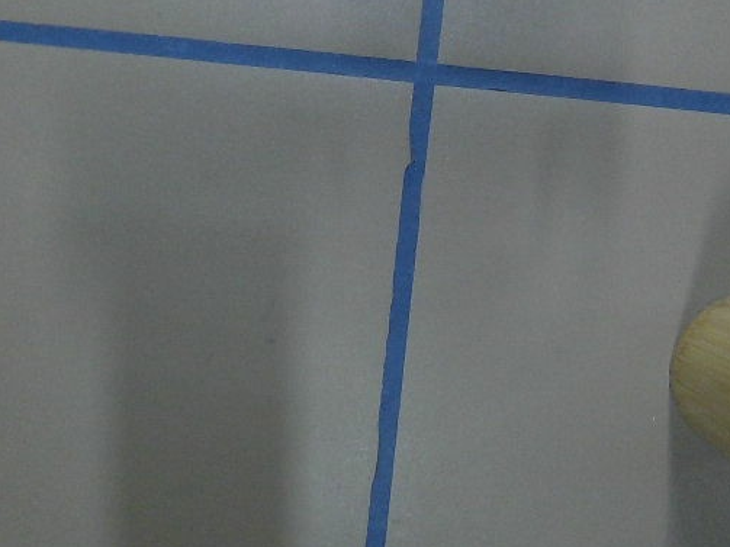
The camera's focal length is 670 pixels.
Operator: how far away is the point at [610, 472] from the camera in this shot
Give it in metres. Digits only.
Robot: 0.338
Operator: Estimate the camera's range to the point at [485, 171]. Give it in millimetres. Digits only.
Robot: 326
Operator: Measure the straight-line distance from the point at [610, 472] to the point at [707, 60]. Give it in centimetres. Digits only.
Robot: 21.0
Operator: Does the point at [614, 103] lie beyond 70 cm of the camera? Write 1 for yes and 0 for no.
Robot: 0
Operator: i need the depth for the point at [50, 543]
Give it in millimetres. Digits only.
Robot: 352
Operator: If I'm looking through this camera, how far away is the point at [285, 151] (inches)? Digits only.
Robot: 12.9
